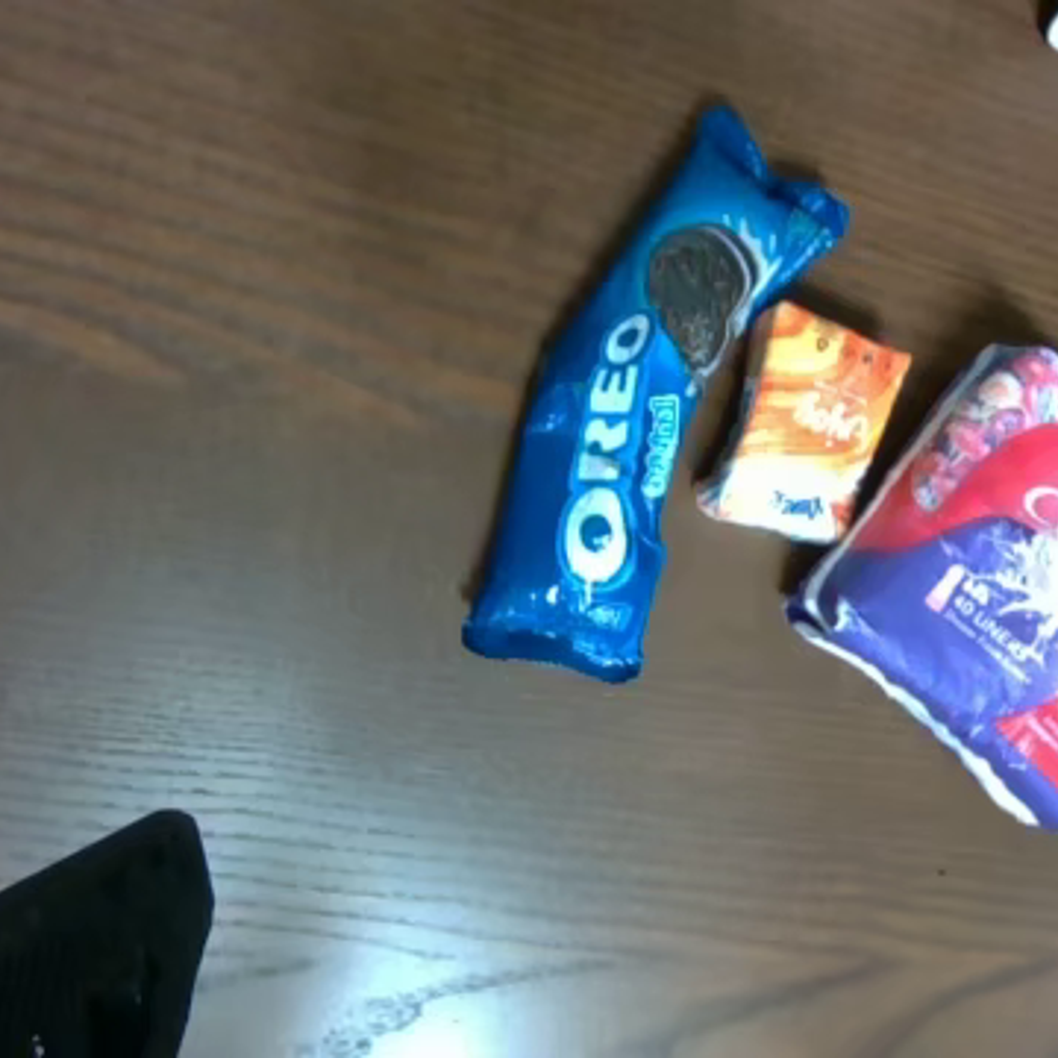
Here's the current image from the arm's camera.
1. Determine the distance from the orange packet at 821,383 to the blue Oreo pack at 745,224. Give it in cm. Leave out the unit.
5.7
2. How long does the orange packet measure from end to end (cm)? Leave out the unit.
7.0
